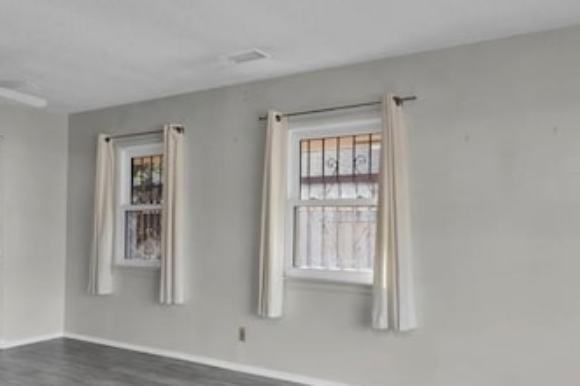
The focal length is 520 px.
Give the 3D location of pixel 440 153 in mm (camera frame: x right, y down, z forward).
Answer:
(1039, -256, 3657)

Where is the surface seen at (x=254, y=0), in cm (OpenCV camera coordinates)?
(-19, -103, 305)

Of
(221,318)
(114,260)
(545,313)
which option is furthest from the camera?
(114,260)

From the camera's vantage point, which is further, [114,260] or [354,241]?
[114,260]

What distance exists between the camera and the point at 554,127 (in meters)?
3.27

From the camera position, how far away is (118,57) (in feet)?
13.3

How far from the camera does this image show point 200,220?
4.81 m

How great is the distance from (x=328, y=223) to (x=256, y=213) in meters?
0.66

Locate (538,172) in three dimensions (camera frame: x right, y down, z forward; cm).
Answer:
(156, -11, 329)

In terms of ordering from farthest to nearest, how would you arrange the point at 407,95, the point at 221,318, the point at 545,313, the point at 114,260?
the point at 114,260
the point at 221,318
the point at 407,95
the point at 545,313

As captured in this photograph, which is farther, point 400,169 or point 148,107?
point 148,107

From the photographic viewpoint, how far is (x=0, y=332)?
5.20m

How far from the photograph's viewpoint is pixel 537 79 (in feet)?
11.1

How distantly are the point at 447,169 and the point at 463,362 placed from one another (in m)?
1.32

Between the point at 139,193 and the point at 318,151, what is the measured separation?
2.16 meters

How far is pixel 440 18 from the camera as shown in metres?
3.24

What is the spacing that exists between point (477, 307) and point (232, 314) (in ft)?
6.94

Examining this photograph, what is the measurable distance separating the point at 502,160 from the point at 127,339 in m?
3.93

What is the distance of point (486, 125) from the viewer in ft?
11.5

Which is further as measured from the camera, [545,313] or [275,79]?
[275,79]

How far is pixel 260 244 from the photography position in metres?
4.39

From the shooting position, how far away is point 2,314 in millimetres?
5228

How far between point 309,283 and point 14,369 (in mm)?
2645
